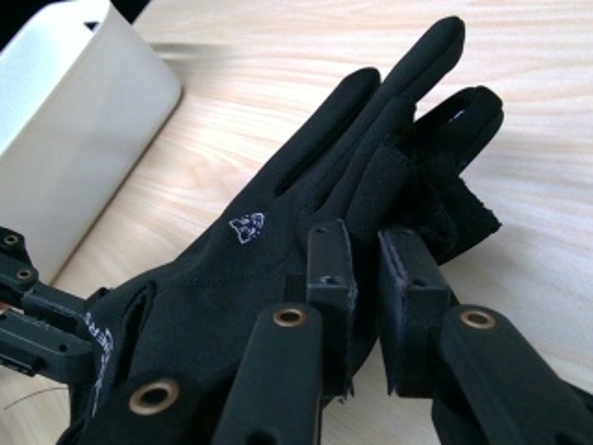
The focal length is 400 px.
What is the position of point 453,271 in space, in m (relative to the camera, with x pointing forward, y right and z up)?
(0.189, 0.075, -0.024)

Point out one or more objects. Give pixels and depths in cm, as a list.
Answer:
- bin [58,112]: 31.9 cm
- glove [206,286]: 12.8 cm

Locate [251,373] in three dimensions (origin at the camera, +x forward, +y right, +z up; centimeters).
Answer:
(5.7, -0.6, -2.1)

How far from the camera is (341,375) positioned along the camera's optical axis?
0.07 metres

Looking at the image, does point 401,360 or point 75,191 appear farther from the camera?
point 75,191

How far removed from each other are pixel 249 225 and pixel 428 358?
0.255 ft

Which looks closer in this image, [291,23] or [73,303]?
[73,303]

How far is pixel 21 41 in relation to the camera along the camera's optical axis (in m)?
0.45

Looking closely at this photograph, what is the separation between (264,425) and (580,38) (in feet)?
0.85

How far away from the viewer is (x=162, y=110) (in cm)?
38.7

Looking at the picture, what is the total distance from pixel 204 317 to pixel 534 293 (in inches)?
5.39

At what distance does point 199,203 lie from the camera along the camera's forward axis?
31.5 centimetres

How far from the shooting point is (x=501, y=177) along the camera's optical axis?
198 millimetres

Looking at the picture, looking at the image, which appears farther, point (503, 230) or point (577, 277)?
point (503, 230)

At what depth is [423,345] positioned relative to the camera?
73 millimetres

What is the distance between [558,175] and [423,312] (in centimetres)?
15.6

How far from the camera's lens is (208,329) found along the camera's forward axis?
11.7 cm

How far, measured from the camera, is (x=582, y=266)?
16.1cm
